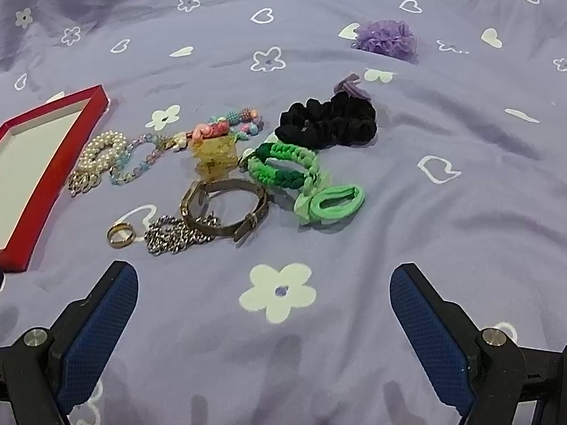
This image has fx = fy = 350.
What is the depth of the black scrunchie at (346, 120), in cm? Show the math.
True span: about 9.0 cm
Edges: (276, 128), (375, 114)
Apparent span = sqrt((375 - 276)^2 + (128 - 114)^2) = 100 px
Distance from the camera = focal length * true span / apparent span = 350 * 9.0 / 100 = 31.5 cm
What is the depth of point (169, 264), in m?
0.23
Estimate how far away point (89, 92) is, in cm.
44.4
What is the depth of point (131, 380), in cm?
15.9
